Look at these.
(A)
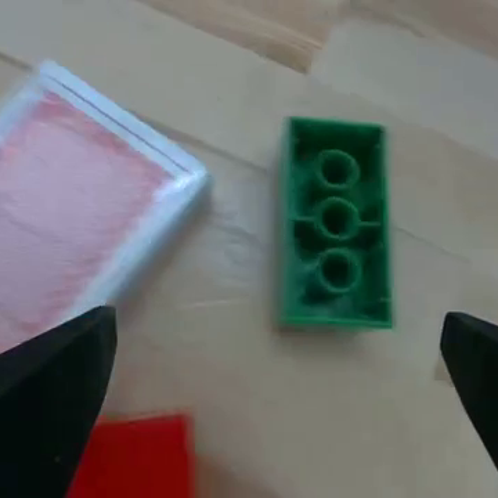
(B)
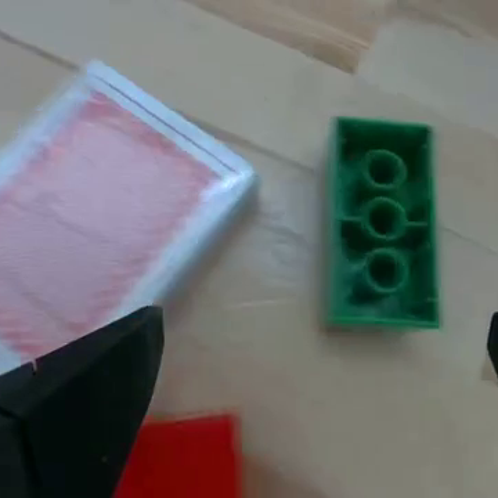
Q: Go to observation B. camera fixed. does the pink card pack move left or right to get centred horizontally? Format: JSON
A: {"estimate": "right"}
